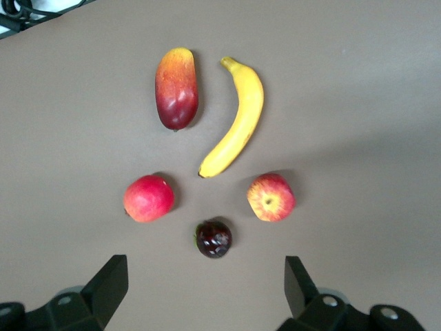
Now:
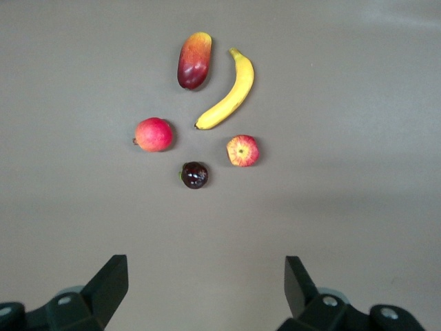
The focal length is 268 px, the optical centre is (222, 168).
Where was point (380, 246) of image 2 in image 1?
out of view
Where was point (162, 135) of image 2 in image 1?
[158, 200]
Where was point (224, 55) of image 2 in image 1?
[215, 69]
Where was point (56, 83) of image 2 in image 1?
[22, 155]
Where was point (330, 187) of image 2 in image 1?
[407, 217]
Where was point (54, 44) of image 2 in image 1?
[7, 110]
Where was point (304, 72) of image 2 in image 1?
[335, 64]
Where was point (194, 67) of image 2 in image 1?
[177, 99]
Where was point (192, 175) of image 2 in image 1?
[210, 242]
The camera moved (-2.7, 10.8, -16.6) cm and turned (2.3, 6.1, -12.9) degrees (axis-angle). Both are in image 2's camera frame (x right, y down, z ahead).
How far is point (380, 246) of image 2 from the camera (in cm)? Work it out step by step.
In image 1: out of view, so can't triangulate
Depth by eye ≈ 60.6 cm
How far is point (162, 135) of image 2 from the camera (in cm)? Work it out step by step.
In image 1: (158, 200)
Lens distortion: small
Without the rotation = (158, 200) rotated by (-2.3, -6.1, 12.9) degrees = (120, 193)
Disparity in y = 193 - 135 = 58 px
Pixels from centre = 193 - 168 = 25 px
Depth = (focal length × move down - pixels from centre × move ahead) / disparity = (268 × 10.8 - 25 × (-16.6)) / 58 = (2894.4 - (-415)) / 58 = 3309.4 / 58 = 57.1 cm
